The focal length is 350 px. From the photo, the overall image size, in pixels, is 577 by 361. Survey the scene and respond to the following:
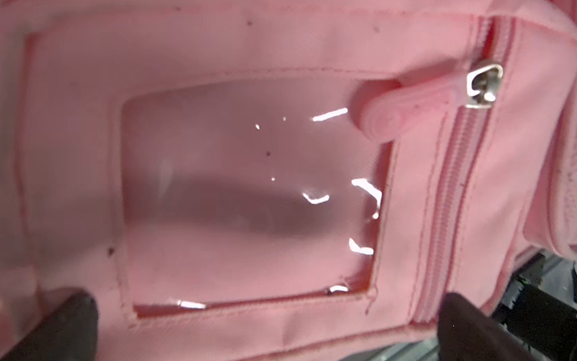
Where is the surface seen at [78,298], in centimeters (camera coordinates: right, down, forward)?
(-5.3, 2.7, 9.1)

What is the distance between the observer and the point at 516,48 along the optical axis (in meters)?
0.104

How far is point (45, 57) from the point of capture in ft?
0.226

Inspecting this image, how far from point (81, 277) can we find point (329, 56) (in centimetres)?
8.4

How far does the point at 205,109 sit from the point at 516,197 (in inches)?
5.03

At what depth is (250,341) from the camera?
129 mm

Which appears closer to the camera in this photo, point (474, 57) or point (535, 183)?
point (474, 57)

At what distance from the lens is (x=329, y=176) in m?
0.112

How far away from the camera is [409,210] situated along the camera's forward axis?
5.11 inches

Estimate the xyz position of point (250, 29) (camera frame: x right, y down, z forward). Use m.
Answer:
(-0.009, -0.033, 0.077)

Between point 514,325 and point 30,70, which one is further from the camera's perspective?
point 514,325

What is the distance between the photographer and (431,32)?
9.2 centimetres

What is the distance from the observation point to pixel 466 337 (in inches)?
3.61

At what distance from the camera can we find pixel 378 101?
0.099 m

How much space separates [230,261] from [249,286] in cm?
1.2

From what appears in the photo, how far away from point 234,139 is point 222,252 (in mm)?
34

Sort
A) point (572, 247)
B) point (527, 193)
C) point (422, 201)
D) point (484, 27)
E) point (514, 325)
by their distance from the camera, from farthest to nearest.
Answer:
point (514, 325)
point (572, 247)
point (527, 193)
point (422, 201)
point (484, 27)

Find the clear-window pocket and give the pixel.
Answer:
(252, 184)
